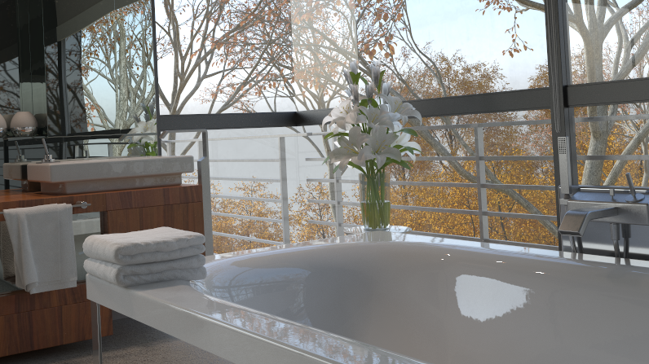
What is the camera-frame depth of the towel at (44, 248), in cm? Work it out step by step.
Edges: (37, 205), (47, 291)
Real span across the line of sight ≈ 36.6 cm
Span in the image = √((47 − 37)² + (291 − 205)²) = 87 px
Focal length ≈ 720 px
Depth = focal length × real span ÷ span in the image = 720 × 36.6 ÷ 87 = 302.9 cm
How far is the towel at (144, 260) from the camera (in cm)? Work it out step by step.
Edges: (83, 263), (204, 251)
Real span across the line of sight ≈ 38.9 cm
Span in the image = √((204 − 83)² + (263 − 251)²) = 122 px
Depth = focal length × real span ÷ span in the image = 720 × 38.9 ÷ 122 = 229.6 cm
